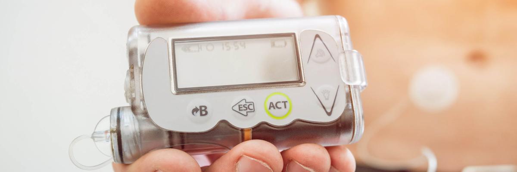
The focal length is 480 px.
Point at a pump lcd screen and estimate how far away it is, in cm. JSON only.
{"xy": [235, 61], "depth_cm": 16.3}
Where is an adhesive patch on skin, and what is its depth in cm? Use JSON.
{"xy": [434, 88], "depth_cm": 30.5}
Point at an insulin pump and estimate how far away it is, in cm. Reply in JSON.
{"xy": [235, 87], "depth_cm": 16.0}
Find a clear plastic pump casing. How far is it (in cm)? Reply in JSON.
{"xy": [224, 133], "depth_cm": 15.8}
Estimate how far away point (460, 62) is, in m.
0.299
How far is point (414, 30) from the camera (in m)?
0.309
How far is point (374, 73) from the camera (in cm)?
30.7
